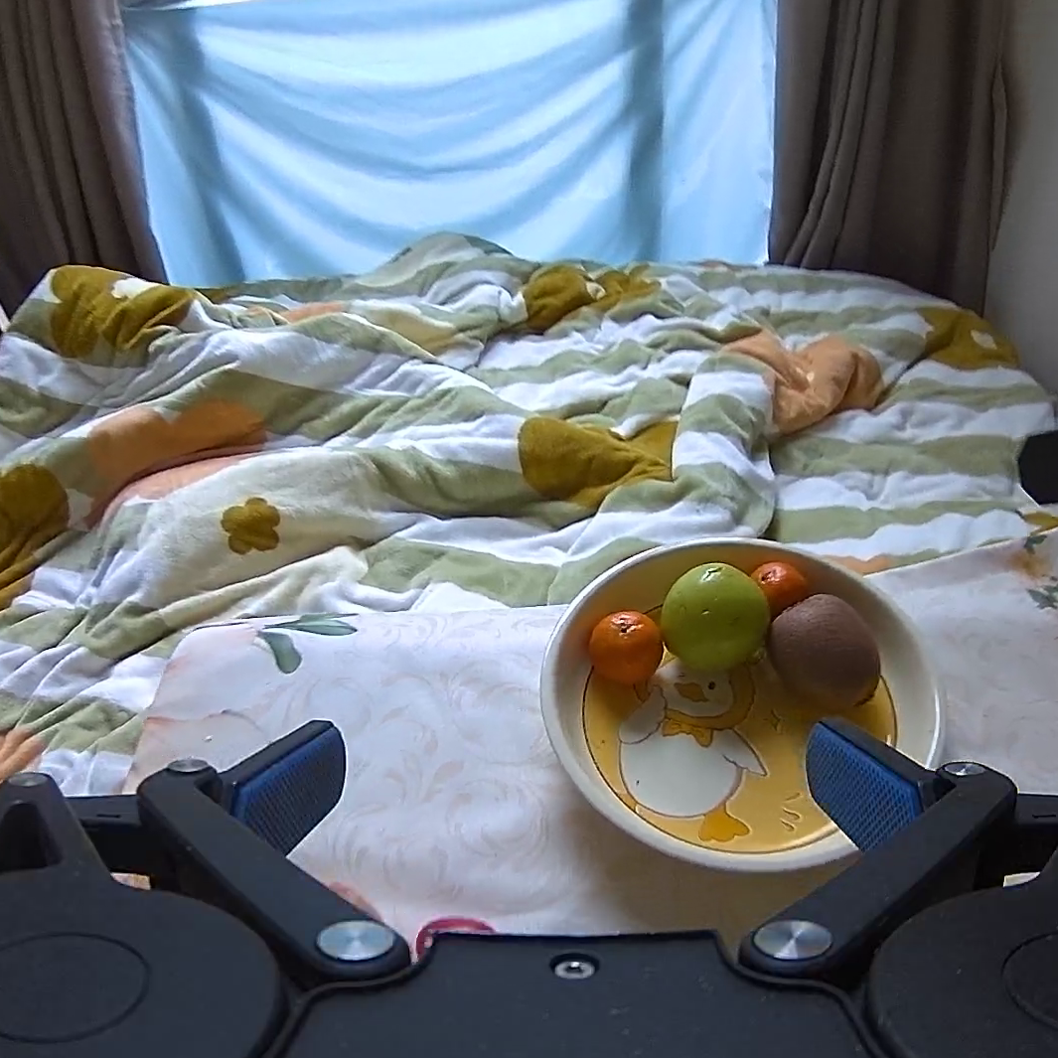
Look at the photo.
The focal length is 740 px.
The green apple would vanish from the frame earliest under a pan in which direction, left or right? Left.
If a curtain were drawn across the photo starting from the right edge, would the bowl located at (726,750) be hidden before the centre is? Yes.
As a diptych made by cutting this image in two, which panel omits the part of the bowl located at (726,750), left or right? Left.
